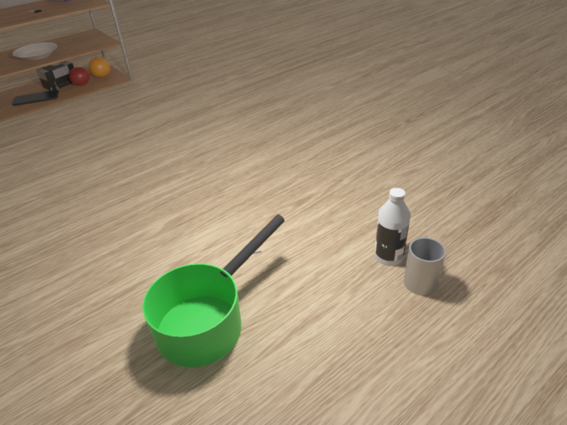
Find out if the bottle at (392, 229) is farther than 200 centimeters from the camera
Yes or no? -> no
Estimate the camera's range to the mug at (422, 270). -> 88 centimeters
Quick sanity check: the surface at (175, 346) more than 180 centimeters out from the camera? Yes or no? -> no
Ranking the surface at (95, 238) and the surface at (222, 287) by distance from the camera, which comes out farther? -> the surface at (95, 238)
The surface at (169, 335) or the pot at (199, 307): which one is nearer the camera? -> the surface at (169, 335)
